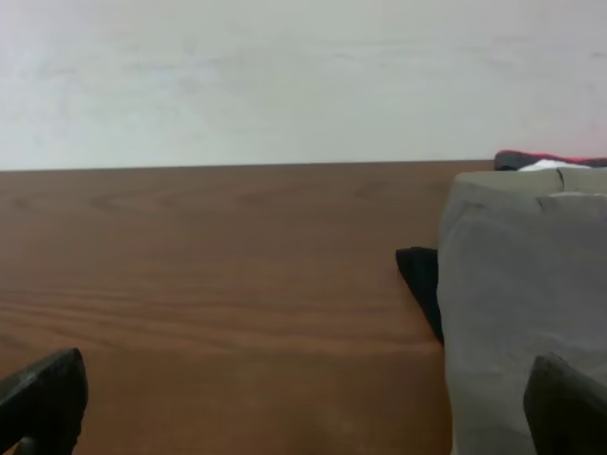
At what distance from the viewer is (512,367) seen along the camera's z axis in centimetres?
24.6

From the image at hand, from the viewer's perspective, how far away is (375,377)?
0.986 ft

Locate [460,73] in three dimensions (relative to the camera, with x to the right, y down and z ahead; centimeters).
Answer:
(18.8, -18.4, 53.3)

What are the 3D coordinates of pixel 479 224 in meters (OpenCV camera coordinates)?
(0.145, -0.003, 0.366)

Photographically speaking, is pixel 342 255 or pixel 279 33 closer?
pixel 342 255

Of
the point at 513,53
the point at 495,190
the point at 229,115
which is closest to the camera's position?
the point at 495,190

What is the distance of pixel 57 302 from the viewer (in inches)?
15.53

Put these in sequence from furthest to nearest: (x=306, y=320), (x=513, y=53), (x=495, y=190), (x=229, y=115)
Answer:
(x=229, y=115), (x=513, y=53), (x=495, y=190), (x=306, y=320)

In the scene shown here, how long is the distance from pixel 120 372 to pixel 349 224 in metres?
0.259

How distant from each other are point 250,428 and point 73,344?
0.167 m

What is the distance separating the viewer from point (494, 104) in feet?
1.789

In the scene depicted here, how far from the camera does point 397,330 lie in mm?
336

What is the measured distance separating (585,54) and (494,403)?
0.459 m

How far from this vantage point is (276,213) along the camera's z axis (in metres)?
0.504

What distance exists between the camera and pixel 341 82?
55.6cm

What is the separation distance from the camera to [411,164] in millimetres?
587

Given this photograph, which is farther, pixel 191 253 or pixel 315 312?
pixel 191 253

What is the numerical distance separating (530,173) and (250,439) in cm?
37.9

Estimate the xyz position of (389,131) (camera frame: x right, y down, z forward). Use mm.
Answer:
(112, -124, 579)

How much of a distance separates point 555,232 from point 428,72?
26.9 cm

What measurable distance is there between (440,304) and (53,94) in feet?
1.910

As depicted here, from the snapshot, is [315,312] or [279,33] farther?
[279,33]

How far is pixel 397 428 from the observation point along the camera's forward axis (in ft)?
0.872
